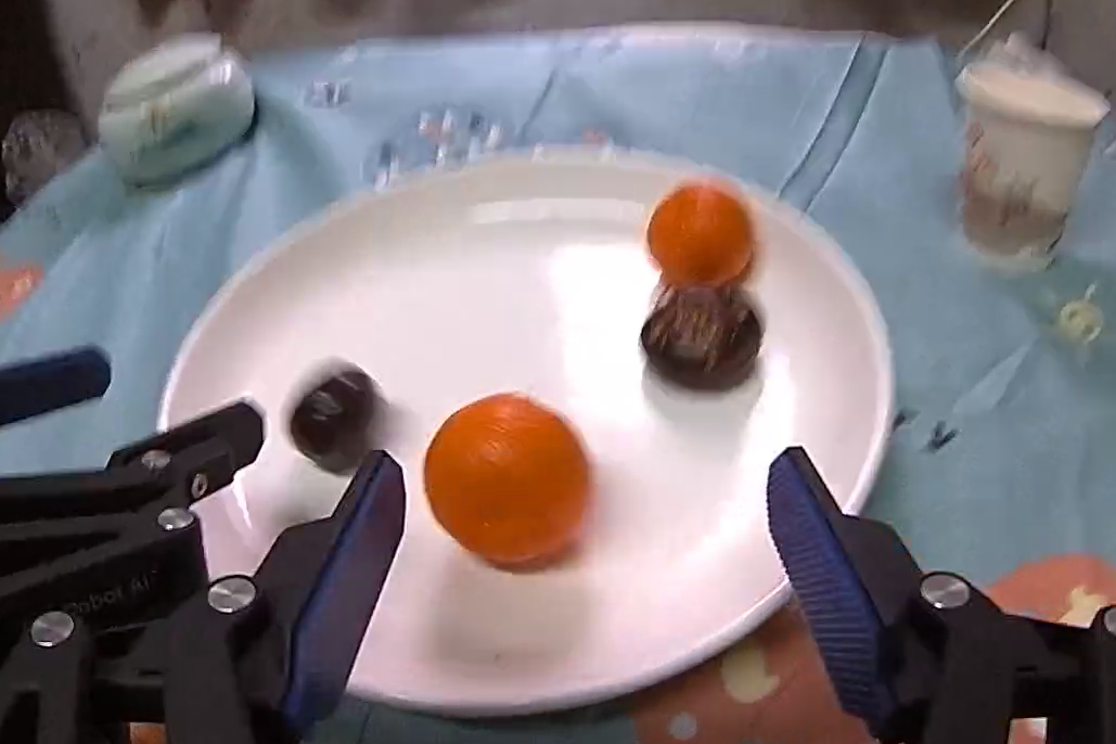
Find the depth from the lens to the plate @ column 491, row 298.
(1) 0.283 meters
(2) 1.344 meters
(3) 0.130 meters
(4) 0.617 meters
1

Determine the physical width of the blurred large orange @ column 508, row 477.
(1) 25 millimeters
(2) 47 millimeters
2

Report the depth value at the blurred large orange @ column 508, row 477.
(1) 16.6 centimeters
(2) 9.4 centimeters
1

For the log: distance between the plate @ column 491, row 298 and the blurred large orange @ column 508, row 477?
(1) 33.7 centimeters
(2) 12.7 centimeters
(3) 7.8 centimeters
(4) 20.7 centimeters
2

